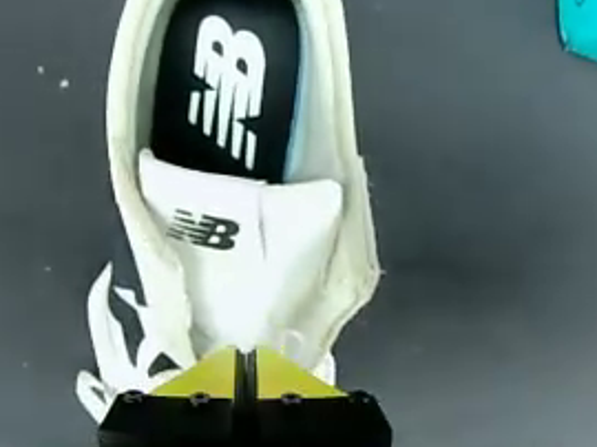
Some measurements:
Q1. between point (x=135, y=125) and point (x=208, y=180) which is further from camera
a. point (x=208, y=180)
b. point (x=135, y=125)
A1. b

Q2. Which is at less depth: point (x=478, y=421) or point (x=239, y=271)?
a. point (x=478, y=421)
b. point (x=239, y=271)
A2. b

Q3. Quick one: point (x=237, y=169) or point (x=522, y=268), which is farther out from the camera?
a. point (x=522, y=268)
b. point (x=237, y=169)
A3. a

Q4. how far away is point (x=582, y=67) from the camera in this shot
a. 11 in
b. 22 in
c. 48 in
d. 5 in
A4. a

